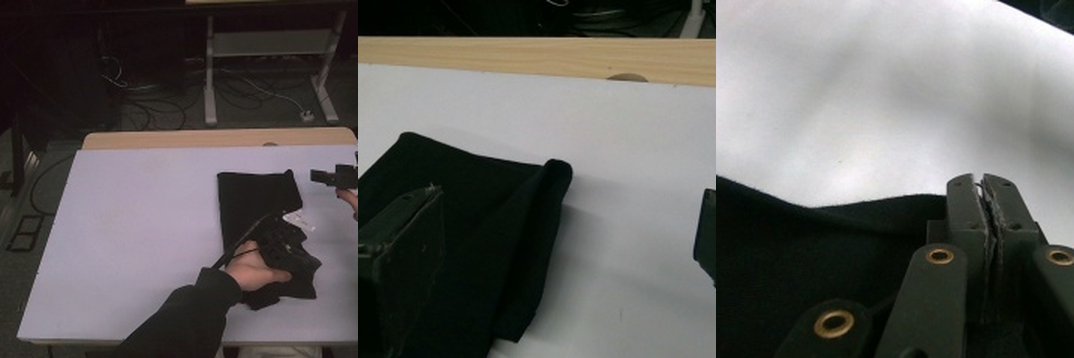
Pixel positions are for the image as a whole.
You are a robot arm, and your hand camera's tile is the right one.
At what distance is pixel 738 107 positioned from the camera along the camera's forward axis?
17.7 cm

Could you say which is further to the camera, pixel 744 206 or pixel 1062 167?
pixel 1062 167

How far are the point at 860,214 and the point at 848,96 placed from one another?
7.4 centimetres

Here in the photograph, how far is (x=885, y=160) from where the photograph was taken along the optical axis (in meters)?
0.175

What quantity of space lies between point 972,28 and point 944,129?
0.108m

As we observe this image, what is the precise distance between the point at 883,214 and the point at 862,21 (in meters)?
0.142

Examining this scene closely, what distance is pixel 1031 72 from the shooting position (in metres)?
0.239

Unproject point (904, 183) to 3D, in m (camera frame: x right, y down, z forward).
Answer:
(0.005, 0.002, 0.170)

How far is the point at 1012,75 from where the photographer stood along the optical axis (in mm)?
232

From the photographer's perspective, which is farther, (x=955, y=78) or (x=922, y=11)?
(x=922, y=11)

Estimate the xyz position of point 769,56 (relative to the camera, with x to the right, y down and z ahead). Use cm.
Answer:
(-6.7, -6.7, 19.7)

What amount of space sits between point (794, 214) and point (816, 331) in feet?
0.287

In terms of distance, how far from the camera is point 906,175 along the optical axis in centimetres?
17.3

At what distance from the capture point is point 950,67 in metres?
0.222

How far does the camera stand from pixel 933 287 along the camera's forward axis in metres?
0.063

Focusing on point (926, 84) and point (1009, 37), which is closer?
point (926, 84)

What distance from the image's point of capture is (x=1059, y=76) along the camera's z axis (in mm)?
243
